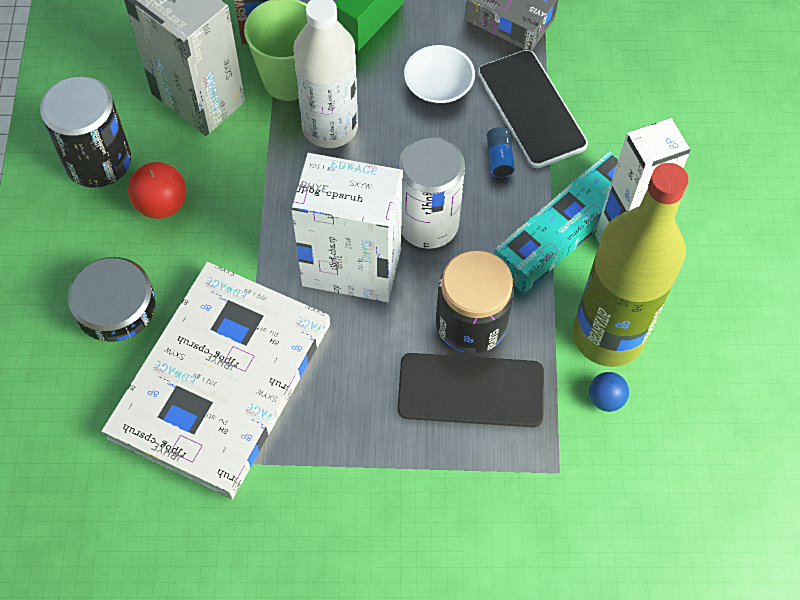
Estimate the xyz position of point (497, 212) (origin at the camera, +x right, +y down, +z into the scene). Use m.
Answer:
(0.106, -0.095, 1.312)

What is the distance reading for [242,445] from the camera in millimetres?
1166

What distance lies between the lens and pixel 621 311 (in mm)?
1120

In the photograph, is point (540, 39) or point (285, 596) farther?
point (540, 39)

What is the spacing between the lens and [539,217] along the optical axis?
1.265 meters

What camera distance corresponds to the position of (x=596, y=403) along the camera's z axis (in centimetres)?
118.9

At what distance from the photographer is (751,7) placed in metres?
1.443

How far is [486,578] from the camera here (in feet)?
3.721

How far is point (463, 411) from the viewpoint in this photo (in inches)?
47.22

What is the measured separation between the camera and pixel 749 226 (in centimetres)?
130.8

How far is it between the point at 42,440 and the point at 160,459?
128 mm

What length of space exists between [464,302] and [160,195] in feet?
1.144

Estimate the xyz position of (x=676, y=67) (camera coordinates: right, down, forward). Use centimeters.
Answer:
(32.2, -27.1, 140.2)

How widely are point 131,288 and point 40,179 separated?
0.198m

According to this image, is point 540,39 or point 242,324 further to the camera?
point 540,39

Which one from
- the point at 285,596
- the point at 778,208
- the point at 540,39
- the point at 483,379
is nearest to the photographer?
the point at 285,596

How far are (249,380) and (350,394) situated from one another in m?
0.103
